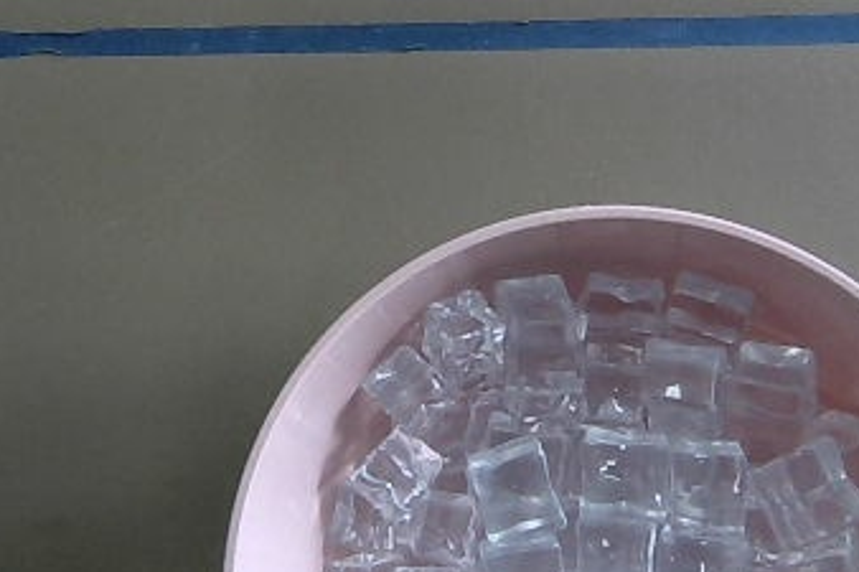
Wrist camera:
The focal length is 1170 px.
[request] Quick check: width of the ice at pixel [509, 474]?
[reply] 0.9 inches
